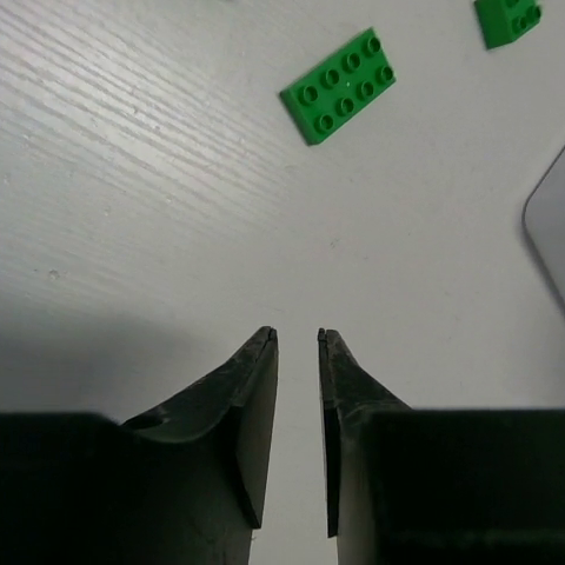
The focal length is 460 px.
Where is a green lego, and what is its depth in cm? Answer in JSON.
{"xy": [349, 81], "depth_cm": 24.2}
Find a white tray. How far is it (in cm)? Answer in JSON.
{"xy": [563, 200], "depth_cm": 32.9}
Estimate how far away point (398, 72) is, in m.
0.269
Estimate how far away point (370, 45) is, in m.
0.246
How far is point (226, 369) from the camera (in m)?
0.106
